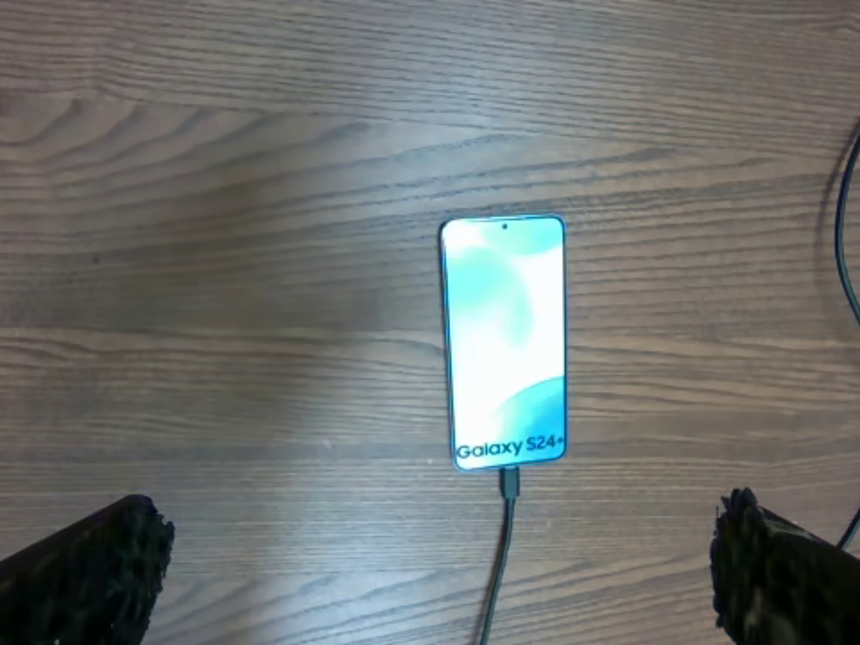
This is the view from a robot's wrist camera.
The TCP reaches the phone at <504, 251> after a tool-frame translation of 0.034m to the right, 0.042m down and 0.258m forward.
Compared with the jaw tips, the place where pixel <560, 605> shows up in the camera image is lower.
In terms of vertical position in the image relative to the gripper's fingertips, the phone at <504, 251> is further up.
